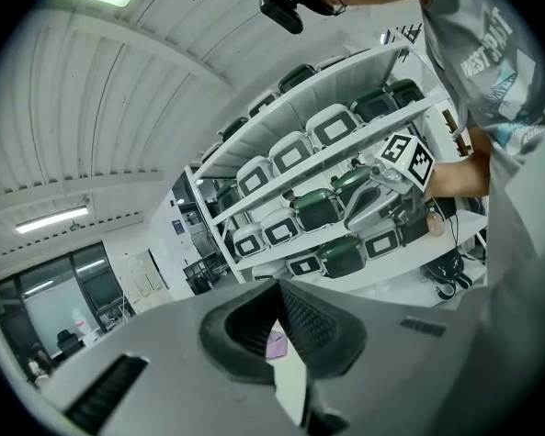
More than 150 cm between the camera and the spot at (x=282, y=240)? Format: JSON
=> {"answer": false}
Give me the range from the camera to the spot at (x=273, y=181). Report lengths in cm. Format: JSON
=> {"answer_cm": 80.1}
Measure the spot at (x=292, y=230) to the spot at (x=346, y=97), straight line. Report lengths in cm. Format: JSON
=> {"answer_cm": 119.5}
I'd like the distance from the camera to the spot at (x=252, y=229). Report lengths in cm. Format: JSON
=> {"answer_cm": 111.6}
